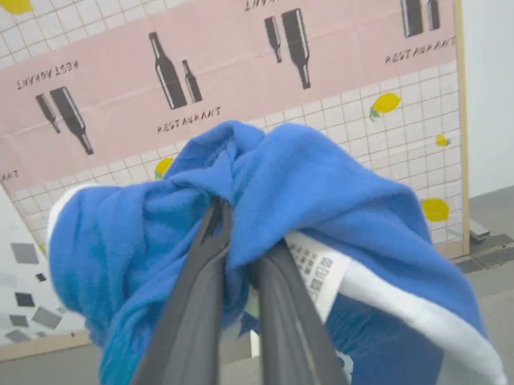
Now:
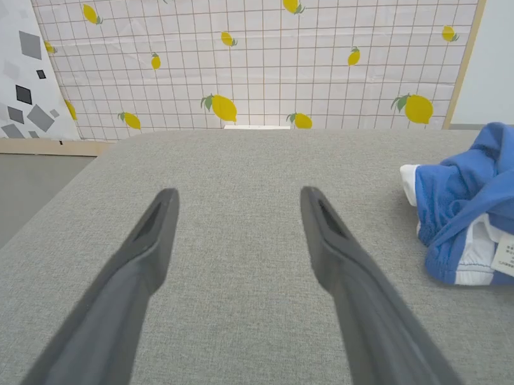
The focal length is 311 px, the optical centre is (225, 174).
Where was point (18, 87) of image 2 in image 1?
[17, 295]
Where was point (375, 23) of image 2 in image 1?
[369, 150]
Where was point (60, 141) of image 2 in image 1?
[71, 334]
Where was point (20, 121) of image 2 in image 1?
[25, 324]
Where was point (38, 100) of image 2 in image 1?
[41, 302]
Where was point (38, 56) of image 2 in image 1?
[35, 261]
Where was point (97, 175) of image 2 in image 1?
out of view
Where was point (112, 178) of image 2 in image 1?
out of view
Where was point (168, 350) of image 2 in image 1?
out of view
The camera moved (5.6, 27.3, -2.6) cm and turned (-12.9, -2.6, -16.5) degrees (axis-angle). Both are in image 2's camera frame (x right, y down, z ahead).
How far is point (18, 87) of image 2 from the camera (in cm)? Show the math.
Match in image 1: (17, 295)
Lens distortion: small
Corrected for the turn = (17, 295) rotated by (12.9, 2.6, 16.5) degrees = (30, 162)
Disparity in y = 162 - 87 = 75 px
Pixels from centre = 162 - 174 = -12 px
Depth = (focal length * move down - pixels from centre * move ahead) / disparity = (311 * 27.3 - (-12) * (-2.6)) / 75 = (8490.3 - 31.2) / 75 = 8459.1 / 75 = 112.8 cm
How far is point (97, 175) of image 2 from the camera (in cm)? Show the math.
Match in image 1: out of view, so can't triangulate
Estimated depth ≈ 43.8 cm
